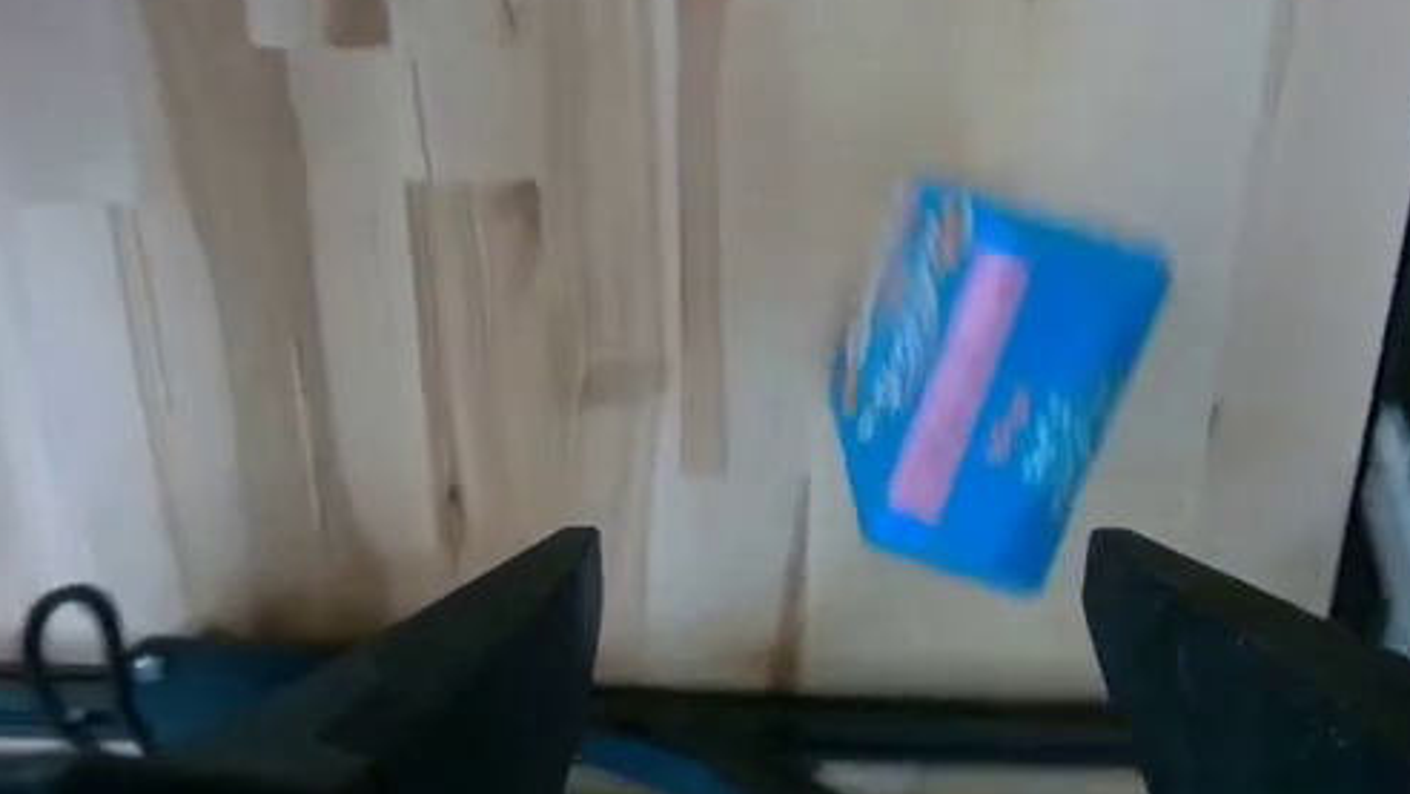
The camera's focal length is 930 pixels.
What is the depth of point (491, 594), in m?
0.09
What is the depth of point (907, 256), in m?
0.24
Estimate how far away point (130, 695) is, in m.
0.32
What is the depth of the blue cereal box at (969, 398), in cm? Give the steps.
Real span ≈ 7.3 cm
Endpoints: (903, 557), (1046, 219)
Apparent span = √((1046 − 903)² + (557 − 219)²) = 367 px
Depth = focal length × real span / apparent span = 930 × 7.3 / 367 = 18.5 cm
